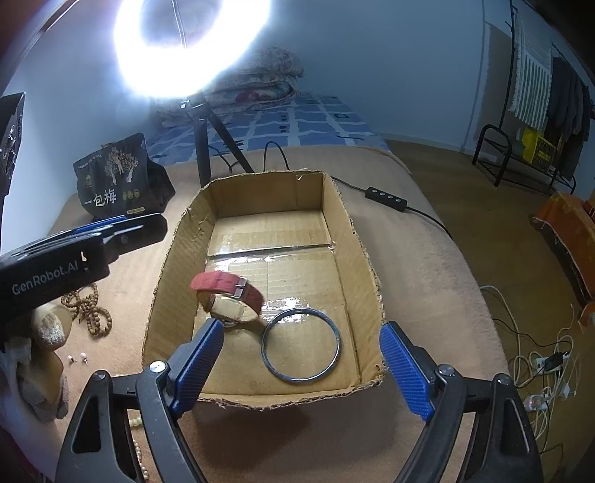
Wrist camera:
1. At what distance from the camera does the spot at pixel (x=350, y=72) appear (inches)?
44 inches from the camera.
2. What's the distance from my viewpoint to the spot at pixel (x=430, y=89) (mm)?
It's about 1120 millimetres away.
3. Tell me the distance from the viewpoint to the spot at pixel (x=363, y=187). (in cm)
The depth is 38 centimetres.
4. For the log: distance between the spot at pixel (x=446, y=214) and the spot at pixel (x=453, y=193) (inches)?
It's about 10 inches.
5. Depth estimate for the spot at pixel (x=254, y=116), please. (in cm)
The camera is 82 centimetres from the spot at pixel (x=254, y=116).
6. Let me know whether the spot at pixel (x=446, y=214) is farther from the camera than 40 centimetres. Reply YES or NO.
YES
